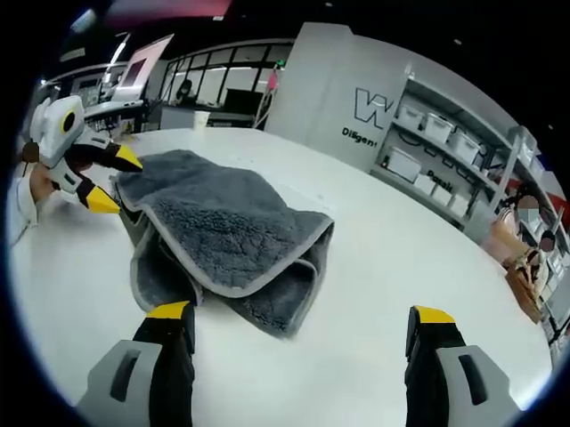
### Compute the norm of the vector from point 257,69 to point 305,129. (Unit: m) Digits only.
2.07

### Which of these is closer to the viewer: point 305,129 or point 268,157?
point 268,157

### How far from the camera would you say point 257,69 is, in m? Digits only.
2.92

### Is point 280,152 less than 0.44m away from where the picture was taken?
No.

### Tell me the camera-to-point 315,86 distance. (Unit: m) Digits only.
2.18

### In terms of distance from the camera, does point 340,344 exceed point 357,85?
No.

